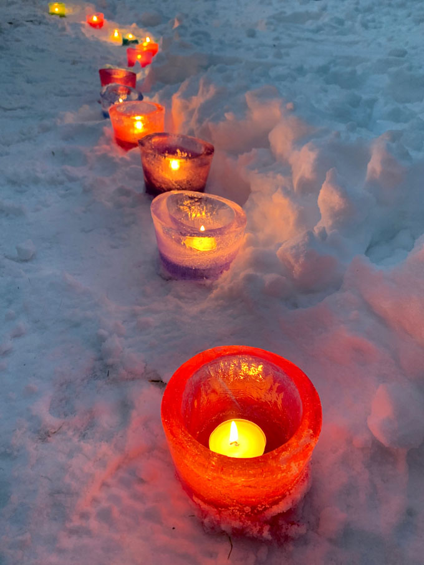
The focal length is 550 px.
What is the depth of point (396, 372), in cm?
62.3
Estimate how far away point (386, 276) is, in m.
0.662
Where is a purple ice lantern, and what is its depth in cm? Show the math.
Pixel: (196, 233)
Endpoints: (153, 200), (232, 259)
Apparent size = sqrt((232 - 153)^2 + (259 - 200)^2) = 99 px
Real size: about 14.0 cm
Distance from the camera = focal length * real size / apparent size = 550 * 14.0 / 99 = 77.8 cm
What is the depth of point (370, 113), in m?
1.076
